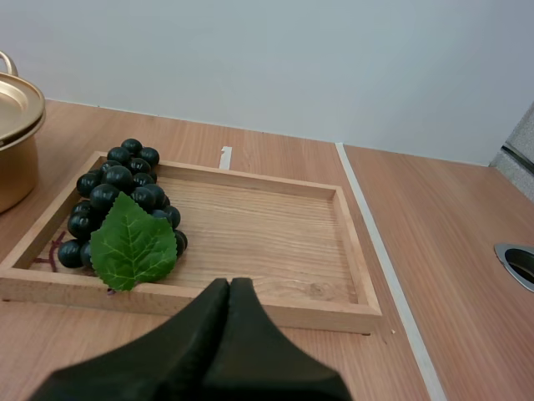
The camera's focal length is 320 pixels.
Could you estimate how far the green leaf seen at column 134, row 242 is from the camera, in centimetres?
21.0cm.
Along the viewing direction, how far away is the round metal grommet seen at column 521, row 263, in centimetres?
34.5cm.
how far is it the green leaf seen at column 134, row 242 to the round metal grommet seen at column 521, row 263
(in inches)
15.2in.
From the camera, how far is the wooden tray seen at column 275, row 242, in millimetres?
294mm.
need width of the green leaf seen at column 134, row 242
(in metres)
0.054m.
